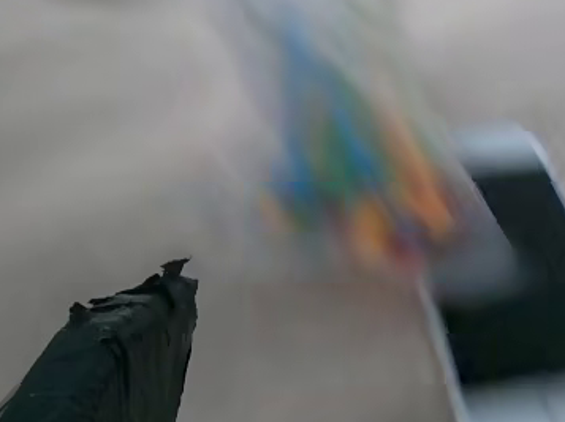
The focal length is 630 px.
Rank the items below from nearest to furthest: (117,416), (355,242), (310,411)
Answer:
1. (117,416)
2. (310,411)
3. (355,242)

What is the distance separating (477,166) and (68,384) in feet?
0.55

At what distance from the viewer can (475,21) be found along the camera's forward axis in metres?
0.27

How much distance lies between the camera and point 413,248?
187 millimetres

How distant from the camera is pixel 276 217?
20.3 centimetres

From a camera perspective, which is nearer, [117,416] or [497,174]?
[117,416]

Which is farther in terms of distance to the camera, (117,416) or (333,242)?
(333,242)

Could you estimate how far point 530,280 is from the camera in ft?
0.57

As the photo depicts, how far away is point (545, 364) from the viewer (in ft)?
0.51

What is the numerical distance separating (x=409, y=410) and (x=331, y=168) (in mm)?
90

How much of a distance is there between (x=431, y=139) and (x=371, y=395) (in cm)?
10.0

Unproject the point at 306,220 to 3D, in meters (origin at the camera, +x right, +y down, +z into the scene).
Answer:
(0.008, 0.003, 0.200)

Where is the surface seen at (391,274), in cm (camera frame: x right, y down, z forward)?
(3.2, 1.9, 18.2)

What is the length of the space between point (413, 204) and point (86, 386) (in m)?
0.15

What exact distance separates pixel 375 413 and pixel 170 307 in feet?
0.27

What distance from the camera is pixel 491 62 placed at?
248 mm

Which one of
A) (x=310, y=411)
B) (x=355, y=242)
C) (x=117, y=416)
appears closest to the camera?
(x=117, y=416)

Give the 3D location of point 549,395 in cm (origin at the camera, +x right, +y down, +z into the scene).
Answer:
(6.7, 4.7, 14.9)

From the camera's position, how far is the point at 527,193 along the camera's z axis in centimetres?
19.6

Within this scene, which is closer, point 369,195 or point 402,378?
point 402,378

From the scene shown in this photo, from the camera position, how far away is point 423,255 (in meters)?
0.18

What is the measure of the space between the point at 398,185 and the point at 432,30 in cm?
9.8

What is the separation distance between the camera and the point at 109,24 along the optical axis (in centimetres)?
30.5
